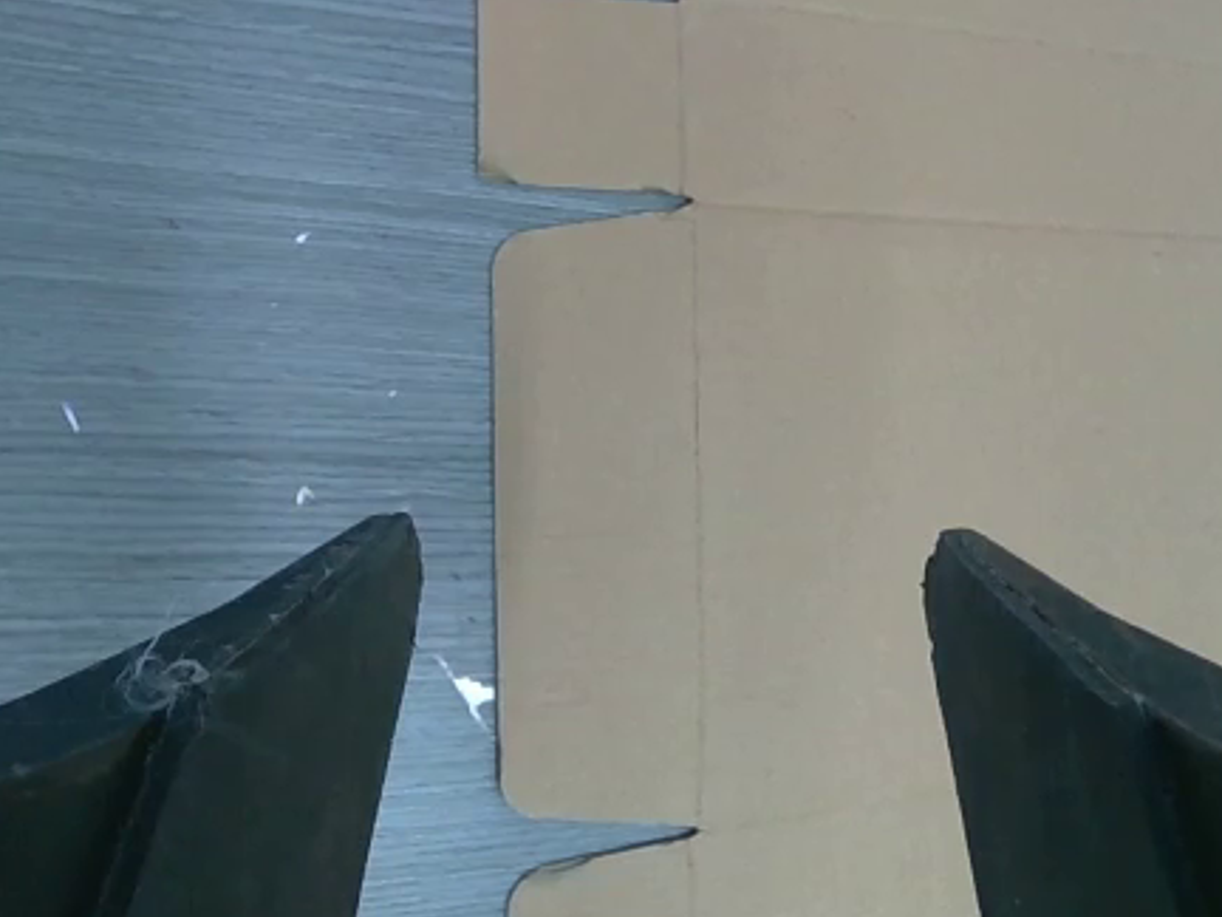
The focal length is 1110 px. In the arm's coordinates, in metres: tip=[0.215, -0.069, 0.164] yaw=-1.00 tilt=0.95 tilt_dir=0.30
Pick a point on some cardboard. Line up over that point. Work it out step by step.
Cardboard: at (1011, 18)
Where the gripper would land: (456, 477)
Gap right in the image ≈ 0.175 m
Gap up in the image ≈ 0.148 m
Image right, in the arm's axes = (cos(yaw), sin(yaw)) = (cos(-1.00), sin(-1.00)) = (0.540, -0.841)
Image up, in the arm's axes = (-sin(yaw), cos(yaw)) = (0.841, 0.540)
Move = gap right * image right + gap up * image up = 0.175 * (0.540, -0.841) + 0.148 * (0.841, 0.540) = (0.219, -0.067) m
Target = tip + move = (0.215, -0.069) + (0.219, -0.067) = (0.434, -0.136) m
Length of the move = sqrt(0.219^2 + (-0.067)^2) = 0.229 m
Lined up before the move (within 0.02 m)? 0.229 >= 0.02, so no
